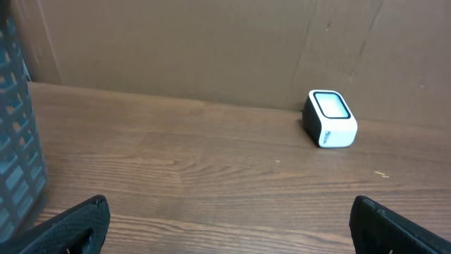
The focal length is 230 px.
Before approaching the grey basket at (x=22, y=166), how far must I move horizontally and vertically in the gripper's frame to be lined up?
left by 22.3 centimetres, then down by 7.6 centimetres

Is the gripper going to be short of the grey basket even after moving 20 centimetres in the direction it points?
no

